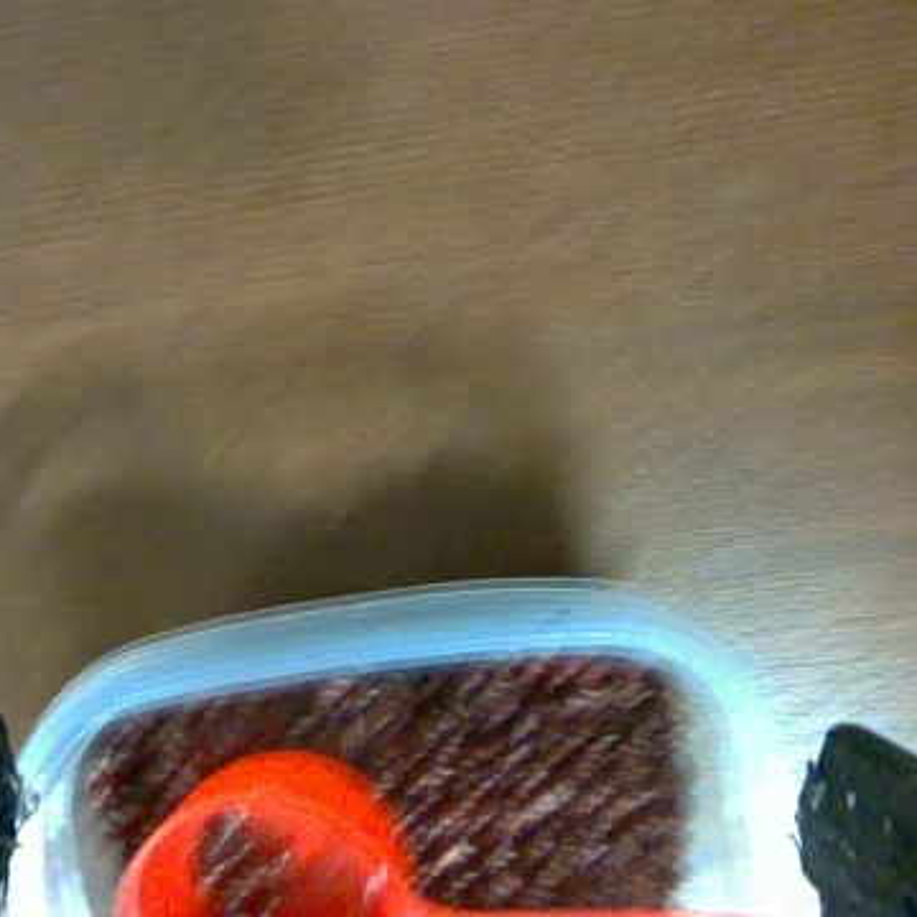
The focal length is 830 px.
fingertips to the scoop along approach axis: 5.4 centimetres
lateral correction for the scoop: left
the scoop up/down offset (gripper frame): 6.5 centimetres down
